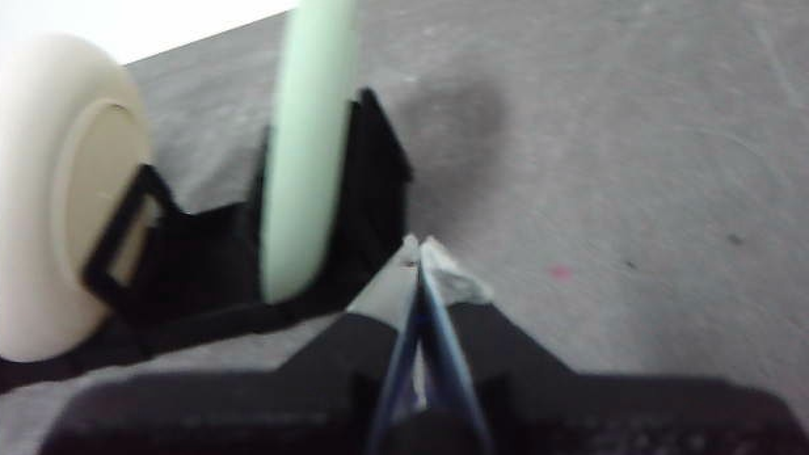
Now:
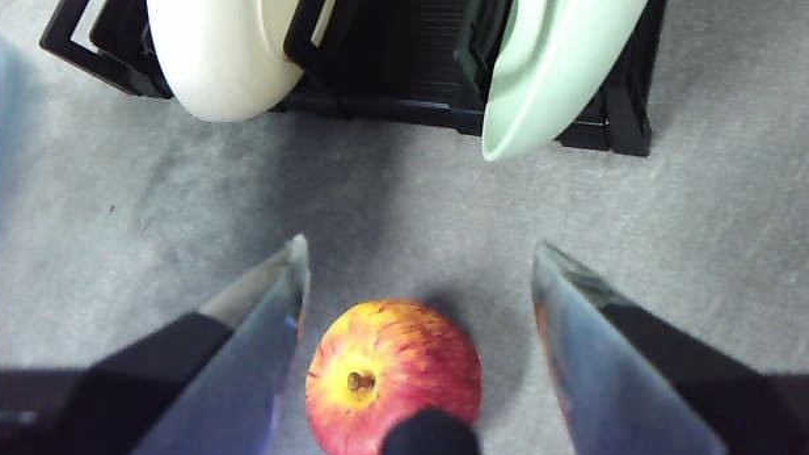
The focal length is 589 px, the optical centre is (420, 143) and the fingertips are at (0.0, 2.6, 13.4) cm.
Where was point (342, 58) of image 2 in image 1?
[146, 300]
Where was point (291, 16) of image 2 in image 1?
[88, 247]
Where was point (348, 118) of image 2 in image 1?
[149, 359]
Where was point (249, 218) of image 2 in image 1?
out of view
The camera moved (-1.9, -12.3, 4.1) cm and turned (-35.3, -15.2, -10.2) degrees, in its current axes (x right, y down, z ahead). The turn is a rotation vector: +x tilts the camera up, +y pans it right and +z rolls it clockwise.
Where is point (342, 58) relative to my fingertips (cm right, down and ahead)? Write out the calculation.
Match in image 1: (146, 300)
Lens distortion: small
With the camera's turn undone = (146, 300) rotated by (35.3, 15.2, 10.2) degrees = (324, -111)
Parallax in y = -111 - 58 = -169 px
Pixels from centre = -111 - 143 = -254 px
Depth = (focal length * move down - pixels from centre * move ahead) / parallax = (589 * (-12.3) - (-254) * 4.1) / (-169) = (-7244.7 - (-1041.4)) / (-169) = -6203.3 / (-169) = 36.7 cm
Right of the camera = (x - centre x) * depth / focal length = (342 - 420) * 36.7 / 589 = -4.9 cm
Down from the camera = (y - centre y) * depth / focal length = (58 - 143) * 36.7 / 589 = -5.3 cm
From the fingertips = (right, down, depth) - fingertips = (-4.9, -5.3, 36.7) - (0.0, 2.6, 13.4) = (-4.9, -7.9, 23.3) cm
Between the fingers? no
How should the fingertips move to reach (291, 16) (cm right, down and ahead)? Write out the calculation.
Match in image 1: (88, 247)
Lens distortion: small
With the camera's turn undone = (88, 247) rotated by (35.3, 15.2, 10.2) degrees = (270, -176)
Parallax in y = -176 - 16 = -192 px
Pixels from centre = -176 - 143 = -319 px
Depth = (focal length * move down - pixels from centre * move ahead) / parallax = (589 * (-12.3) - (-319) * 4.1) / (-192) = (-7244.7 - (-1307.9)) / (-192) = -5936.8 / (-192) = 30.9 cm
Right of the camera = (x - centre x) * depth / focal length = (291 - 420) * 30.9 / 589 = -6.8 cm
Down from the camera = (y - centre y) * depth / focal length = (16 - 143) * 30.9 / 589 = -6.7 cm
From the fingertips = (right, down, depth) - fingertips = (-6.8, -6.7, 30.9) - (0.0, 2.6, 13.4) = (-6.8, -9.3, 17.5) cm
Between the fingers? no
